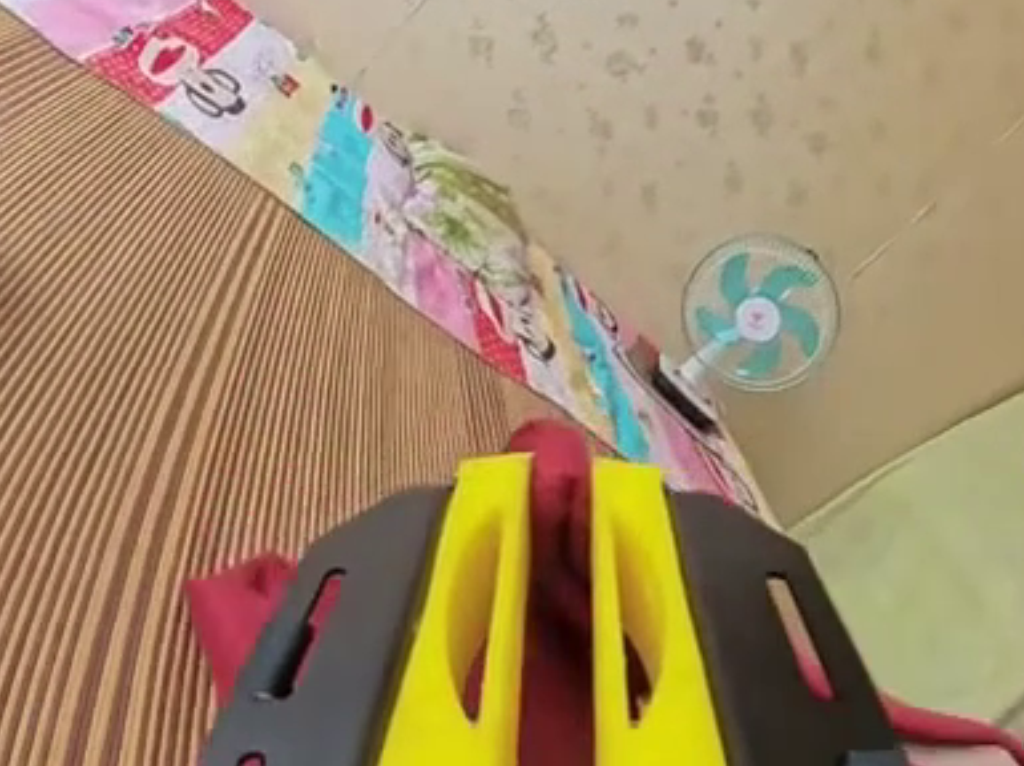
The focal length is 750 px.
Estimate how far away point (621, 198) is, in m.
2.009
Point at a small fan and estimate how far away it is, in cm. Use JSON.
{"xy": [762, 315], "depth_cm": 196.8}
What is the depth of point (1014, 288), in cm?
237.8
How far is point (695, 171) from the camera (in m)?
2.003
